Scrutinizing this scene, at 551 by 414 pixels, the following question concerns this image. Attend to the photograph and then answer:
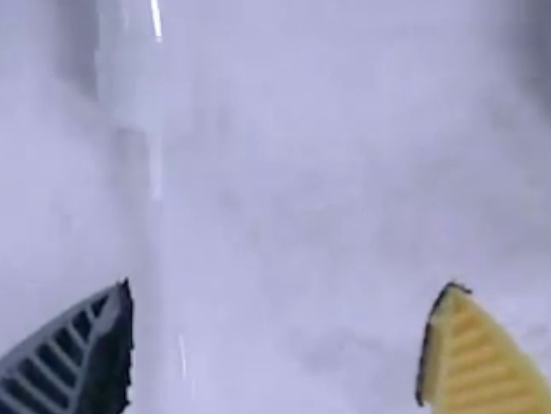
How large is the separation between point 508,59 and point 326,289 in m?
0.067

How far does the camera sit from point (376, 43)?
176 mm

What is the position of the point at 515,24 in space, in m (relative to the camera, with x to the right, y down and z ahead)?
(0.053, -0.041, 0.180)

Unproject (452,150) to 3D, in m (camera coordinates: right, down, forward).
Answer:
(0.041, -0.013, 0.185)

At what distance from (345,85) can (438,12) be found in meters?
0.025

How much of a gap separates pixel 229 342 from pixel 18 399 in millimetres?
95

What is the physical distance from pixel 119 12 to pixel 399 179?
0.075 meters

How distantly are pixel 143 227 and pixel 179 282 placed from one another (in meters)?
0.016

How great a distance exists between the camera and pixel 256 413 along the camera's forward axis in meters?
0.194

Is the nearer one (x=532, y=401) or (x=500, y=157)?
(x=532, y=401)

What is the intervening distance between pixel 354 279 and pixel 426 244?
19 mm

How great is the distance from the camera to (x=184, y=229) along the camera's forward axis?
179 millimetres

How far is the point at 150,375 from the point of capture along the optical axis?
18.7 cm

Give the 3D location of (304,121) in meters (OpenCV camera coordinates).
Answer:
(0.007, -0.020, 0.178)

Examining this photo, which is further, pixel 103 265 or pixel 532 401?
pixel 103 265

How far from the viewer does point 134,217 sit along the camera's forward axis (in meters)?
0.176

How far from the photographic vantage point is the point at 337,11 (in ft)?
0.567

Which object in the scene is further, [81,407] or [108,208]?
[108,208]

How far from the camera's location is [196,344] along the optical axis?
0.614 feet

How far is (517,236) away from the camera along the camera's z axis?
19.3cm

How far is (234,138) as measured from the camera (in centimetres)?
17.6
